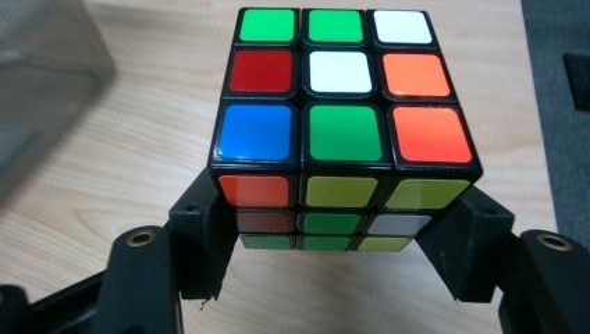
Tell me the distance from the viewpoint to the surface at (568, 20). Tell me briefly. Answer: Estimated at 127.2cm.
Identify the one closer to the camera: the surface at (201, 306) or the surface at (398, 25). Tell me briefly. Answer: The surface at (398, 25), I think.
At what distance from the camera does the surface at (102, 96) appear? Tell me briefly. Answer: Approximately 22.4cm.
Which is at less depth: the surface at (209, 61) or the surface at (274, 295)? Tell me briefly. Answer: Closer: the surface at (274, 295)
